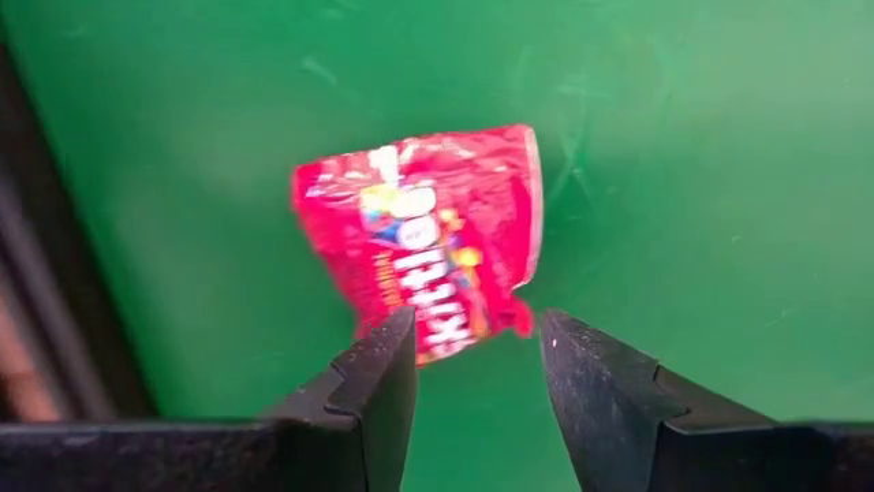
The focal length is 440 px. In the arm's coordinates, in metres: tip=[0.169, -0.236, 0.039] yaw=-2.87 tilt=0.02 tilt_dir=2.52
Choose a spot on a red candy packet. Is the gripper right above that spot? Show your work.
Red candy packet: pixel (419, 209)
Where the gripper would land: (474, 286)
Error right in the picture ≈ -0.015 m
Error up in the picture ≈ 0.023 m
Picture right, in the arm's axes = (cos(yaw), sin(yaw)) = (cos(-2.87), sin(-2.87)) = (-0.963, -0.268)
Picture up, in the arm's axes = (-sin(yaw), cos(yaw)) = (0.268, -0.963)
Move = error right × picture right + error up × picture up = -0.015 × (-0.963, -0.268) + 0.023 × (0.268, -0.963) = (0.021, -0.018) m
New position = tip + move = (0.169, -0.236) + (0.021, -0.018) = (0.190, -0.254) m
Distance to move = √(0.021² + (-0.018)²) = 0.028 m
Lined up (within 0.02 m)? 0.028 ≥ 0.02, so no
